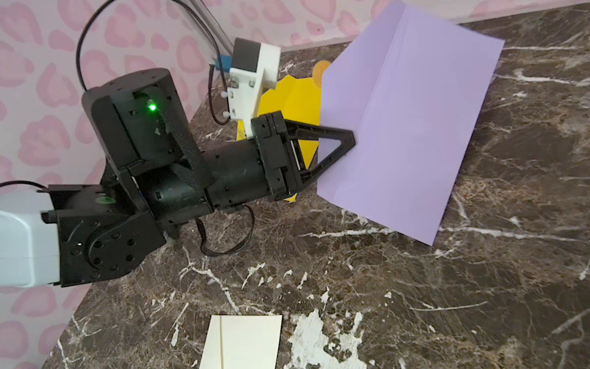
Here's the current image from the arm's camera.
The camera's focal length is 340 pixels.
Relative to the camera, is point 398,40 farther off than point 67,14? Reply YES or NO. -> NO
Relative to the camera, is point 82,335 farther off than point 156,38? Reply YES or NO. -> NO
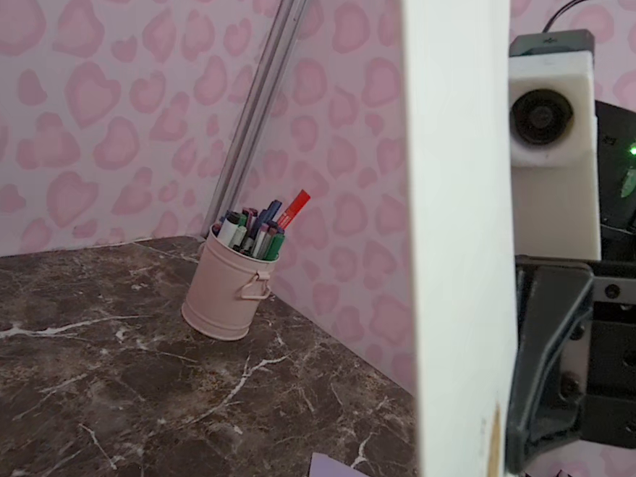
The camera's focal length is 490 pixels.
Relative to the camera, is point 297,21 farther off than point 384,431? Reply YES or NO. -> YES
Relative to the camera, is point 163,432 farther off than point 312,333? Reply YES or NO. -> NO
